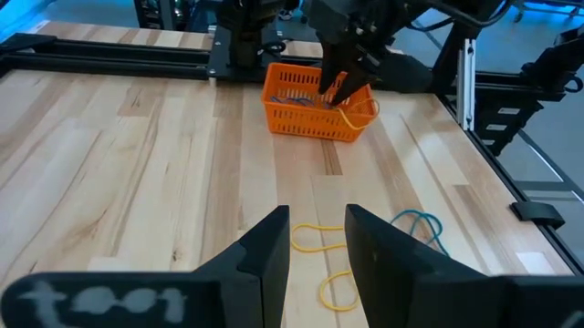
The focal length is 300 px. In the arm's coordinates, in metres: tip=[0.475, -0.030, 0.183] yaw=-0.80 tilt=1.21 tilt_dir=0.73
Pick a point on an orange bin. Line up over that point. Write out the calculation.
Orange bin: at (311, 119)
Where the gripper would land: below the picture
Error right in the picture ≈ 0.026 m
Error up in the picture ≈ 0.275 m
Picture right, in the arm's axes = (cos(yaw), sin(yaw)) = (cos(-0.80), sin(-0.80)) = (0.697, -0.717)
Picture up, in the arm's axes = (-sin(yaw), cos(yaw)) = (0.717, 0.697)
Move = error right × picture right + error up × picture up = 0.026 × (0.697, -0.717) + 0.275 × (0.717, 0.697) = (0.215, 0.173) m
Goal = tip + move = (0.475, -0.030) + (0.215, 0.173) = (0.690, 0.143) m
Length of the move = √(0.215² + 0.173²) = 0.276 m
Lined up already (within 0.02 m)? 0.276 ≥ 0.02, so no
